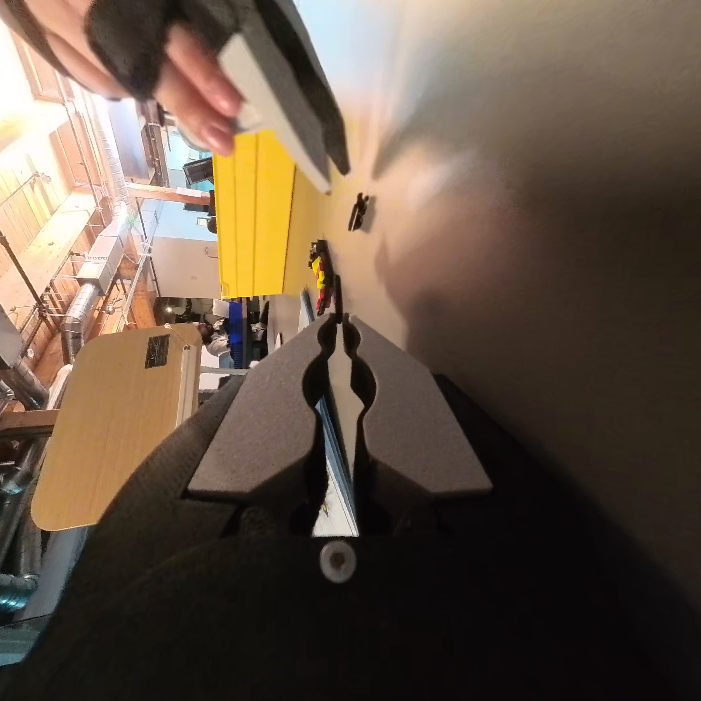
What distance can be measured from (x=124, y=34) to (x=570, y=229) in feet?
0.565

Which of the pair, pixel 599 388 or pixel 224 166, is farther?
pixel 224 166

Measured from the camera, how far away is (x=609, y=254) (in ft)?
0.205

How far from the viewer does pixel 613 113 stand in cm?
6.1

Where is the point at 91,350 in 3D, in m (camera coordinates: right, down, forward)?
(-0.507, -0.001, 0.595)

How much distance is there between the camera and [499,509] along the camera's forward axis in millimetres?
63

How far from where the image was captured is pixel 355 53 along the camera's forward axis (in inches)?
7.59

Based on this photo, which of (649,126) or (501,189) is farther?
(501,189)

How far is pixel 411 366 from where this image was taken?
101 millimetres

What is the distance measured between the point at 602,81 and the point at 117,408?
0.676 m

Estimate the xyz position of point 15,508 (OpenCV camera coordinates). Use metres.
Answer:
(-2.930, 1.374, 2.654)

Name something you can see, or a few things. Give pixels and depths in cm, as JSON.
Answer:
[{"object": "yellow bin", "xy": [251, 217], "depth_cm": 44.7}, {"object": "thin black strip", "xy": [337, 294], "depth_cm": 22.3}, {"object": "table", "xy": [494, 177], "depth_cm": 8.9}]

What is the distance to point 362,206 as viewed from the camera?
7.07 inches

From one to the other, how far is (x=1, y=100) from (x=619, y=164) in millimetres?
6269

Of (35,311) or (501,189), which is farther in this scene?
(35,311)

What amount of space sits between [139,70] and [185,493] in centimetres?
17.0

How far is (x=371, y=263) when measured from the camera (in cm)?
17.3

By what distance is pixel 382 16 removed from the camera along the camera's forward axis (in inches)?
6.17
